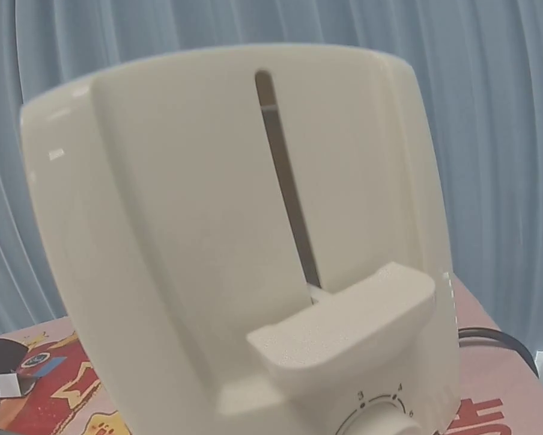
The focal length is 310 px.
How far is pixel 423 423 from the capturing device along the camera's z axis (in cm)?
9.4

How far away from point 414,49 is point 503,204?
1.657 feet

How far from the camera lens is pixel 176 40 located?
2.912 ft

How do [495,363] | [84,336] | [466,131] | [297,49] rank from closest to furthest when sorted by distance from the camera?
[84,336], [297,49], [495,363], [466,131]

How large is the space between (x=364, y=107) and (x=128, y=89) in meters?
0.059

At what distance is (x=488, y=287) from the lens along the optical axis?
0.828 metres

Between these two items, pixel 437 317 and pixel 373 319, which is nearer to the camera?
pixel 373 319

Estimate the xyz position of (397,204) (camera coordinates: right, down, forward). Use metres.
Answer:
(0.038, -0.005, 0.092)

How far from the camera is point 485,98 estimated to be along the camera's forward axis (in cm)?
73.1

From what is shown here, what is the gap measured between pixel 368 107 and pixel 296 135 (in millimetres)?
26

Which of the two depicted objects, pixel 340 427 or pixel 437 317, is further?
pixel 437 317

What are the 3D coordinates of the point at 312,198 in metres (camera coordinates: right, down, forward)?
(0.010, -0.005, 0.079)

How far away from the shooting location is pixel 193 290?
0.065m

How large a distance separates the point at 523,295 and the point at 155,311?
3.804ft

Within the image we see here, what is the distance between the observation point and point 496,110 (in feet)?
2.402

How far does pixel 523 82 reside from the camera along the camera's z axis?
696 mm

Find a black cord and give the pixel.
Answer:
(498, 339)

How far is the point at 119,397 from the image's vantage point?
6.0 cm
